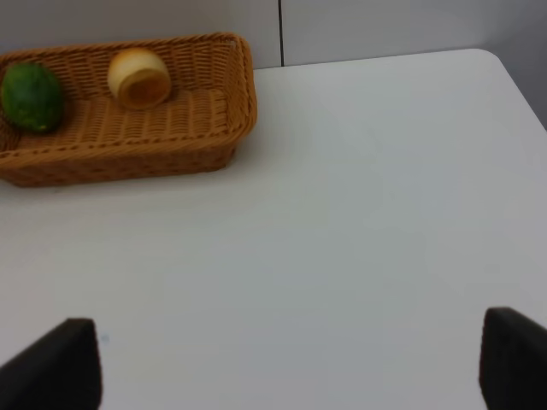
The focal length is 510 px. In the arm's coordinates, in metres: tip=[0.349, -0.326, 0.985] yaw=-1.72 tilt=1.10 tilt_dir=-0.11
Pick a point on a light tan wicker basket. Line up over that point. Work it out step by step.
Light tan wicker basket: at (214, 141)
Going straight down, the gripper lands: below the picture
Offset right in the picture ≈ -0.075 m
Offset up in the picture ≈ 0.314 m
Picture right, in the arm's axes = (cos(yaw), sin(yaw)) = (cos(-1.72), sin(-1.72)) = (-0.149, -0.989)
Picture up, in the arm's axes = (-sin(yaw), cos(yaw)) = (0.989, -0.149)
Move = offset right * picture right + offset up * picture up = -0.075 * (-0.149, -0.989) + 0.314 * (0.989, -0.149) = (0.322, 0.027) m
Target = tip + move = (0.349, -0.326) + (0.322, 0.027) = (0.671, -0.299) m
Distance to move = sqrt(0.322^2 + 0.027^2) = 0.323 m
Lined up before the move (within 0.02 m)? 0.323 >= 0.02, so no
